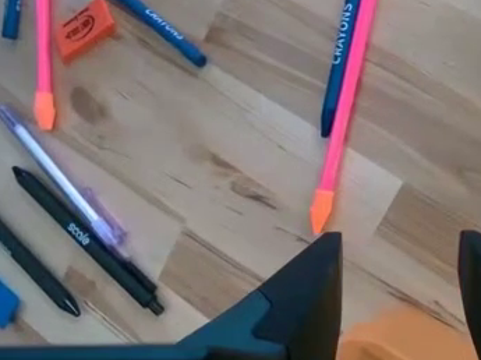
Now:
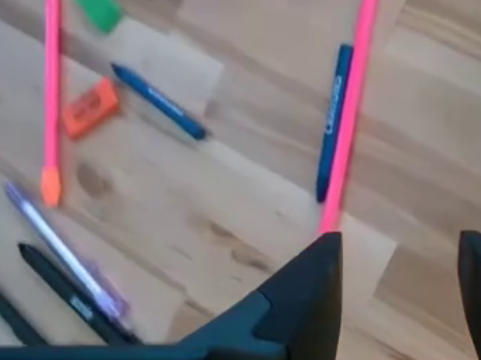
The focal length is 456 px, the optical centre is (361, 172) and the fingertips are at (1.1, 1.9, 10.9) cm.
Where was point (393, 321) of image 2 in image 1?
[394, 259]
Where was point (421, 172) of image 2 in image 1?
[432, 109]
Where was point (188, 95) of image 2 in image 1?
[188, 18]
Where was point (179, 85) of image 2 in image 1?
[178, 7]
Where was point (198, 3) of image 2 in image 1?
out of view
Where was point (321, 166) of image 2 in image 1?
[327, 100]
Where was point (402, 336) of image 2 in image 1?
[402, 275]
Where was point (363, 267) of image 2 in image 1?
[365, 203]
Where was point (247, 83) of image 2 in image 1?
[251, 7]
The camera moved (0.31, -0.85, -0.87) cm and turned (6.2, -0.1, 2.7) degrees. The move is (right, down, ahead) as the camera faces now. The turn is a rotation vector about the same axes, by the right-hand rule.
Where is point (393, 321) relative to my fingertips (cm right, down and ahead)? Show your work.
Match in image 1: (394, 259)
Lens distortion: small, but the shift is too small to rely on once the turn is undone
Depth ~ 24.1 cm
Right of the camera = (x - centre x) * depth / focal length = (393 - 361) * 24.1 / 456 = 1.7 cm
Down from the camera = (y - centre y) * depth / focal length = (321 - 172) * 24.1 / 456 = 7.9 cm
From the fingertips = (right, down, depth) - fingertips = (1.7, 7.9, 24.1) - (1.1, 1.9, 10.9) = (0.6, 6.0, 13.2) cm
Would the fingertips close on that exact spot? no
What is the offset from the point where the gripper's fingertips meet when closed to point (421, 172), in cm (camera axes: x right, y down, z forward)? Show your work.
Match in image 1: (432, 109)
Lens distortion: small
With the camera's turn undone = (432, 109) rotated by (-6.2, 0.1, -2.7) degrees = (430, 155)
Parallax in y = 155 - 172 = -17 px
Pixels from centre = 155 - 172 = -17 px
Depth = (focal length * move down - pixels from centre * move ahead) / parallax = (456 * (-0.85) - (-17) * (-0.87)) / (-17) = (-387.6 - 14.79) / (-17) = -402.39 / (-17) = 23.7 cm
Right of the camera = (x - centre x) * depth / focal length = (421 - 361) * 23.7 / 456 = 3.1 cm
Down from the camera = (y - centre y) * depth / focal length = (172 - 172) * 23.7 / 456 = 0.0 cm
From the fingertips = (right, down, depth) - fingertips = (3.1, 0.0, 23.7) - (1.1, 1.9, 10.9) = (2.0, -1.9, 12.8) cm
Would the fingertips close on that exact spot? no
